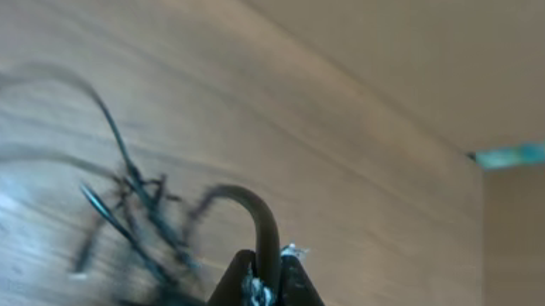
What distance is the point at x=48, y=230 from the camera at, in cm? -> 45.9 cm
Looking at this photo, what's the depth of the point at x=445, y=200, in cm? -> 91.2 cm
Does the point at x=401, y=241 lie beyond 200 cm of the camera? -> no
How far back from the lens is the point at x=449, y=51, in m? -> 0.701 m
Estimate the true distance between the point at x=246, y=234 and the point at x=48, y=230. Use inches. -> 9.4 in
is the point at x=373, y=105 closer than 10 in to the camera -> no
